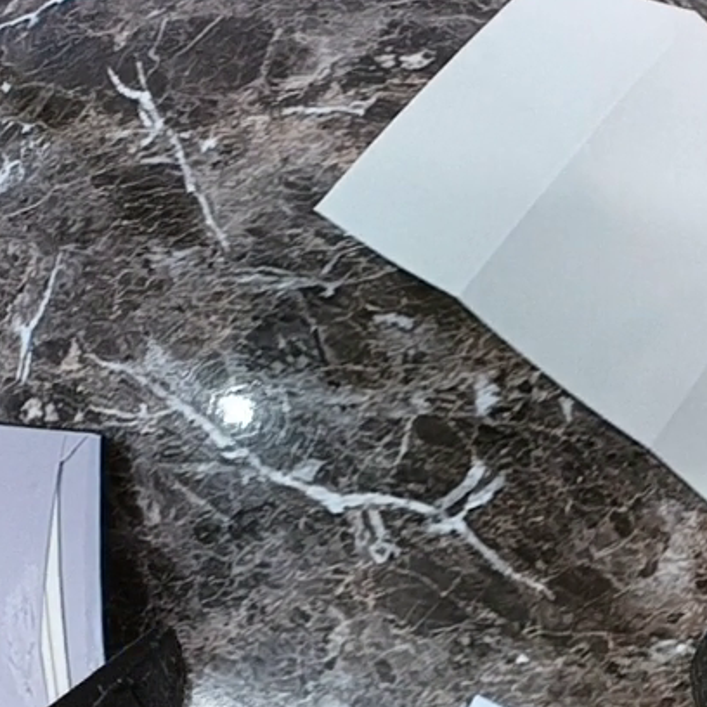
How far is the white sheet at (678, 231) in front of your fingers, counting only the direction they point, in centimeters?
16.4
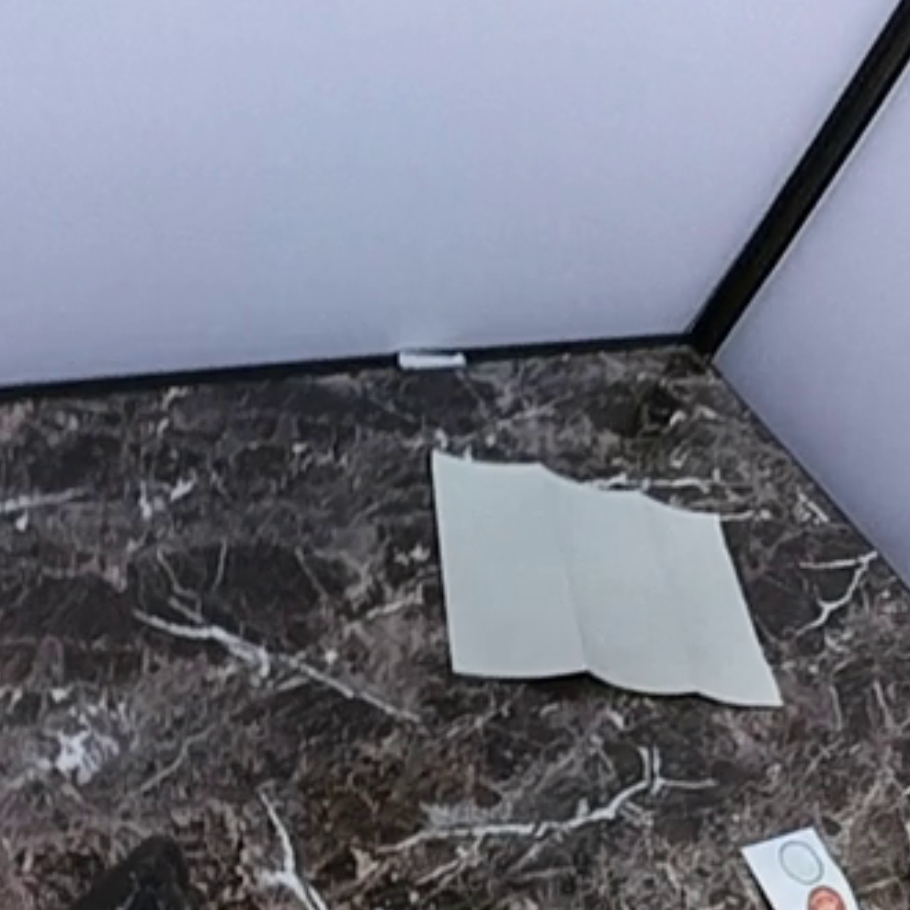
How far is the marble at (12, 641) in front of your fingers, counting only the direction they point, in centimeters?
27.1
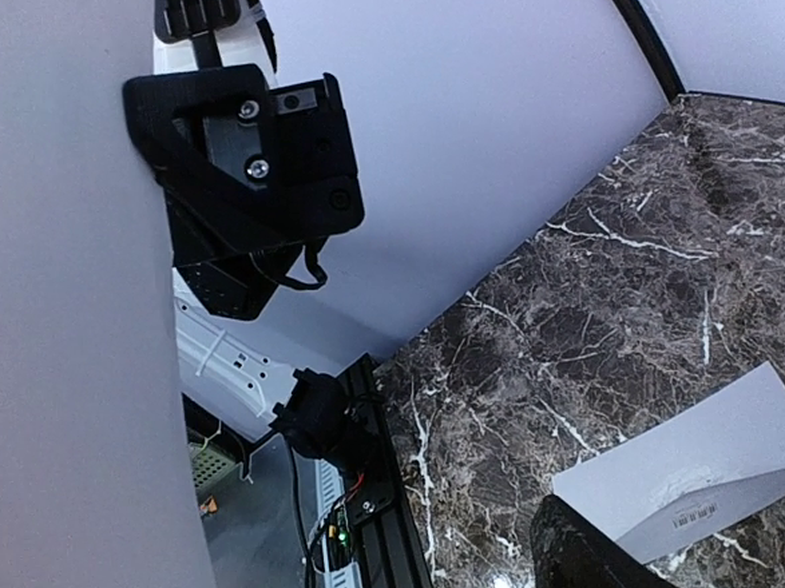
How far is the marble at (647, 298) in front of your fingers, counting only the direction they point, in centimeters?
30.9
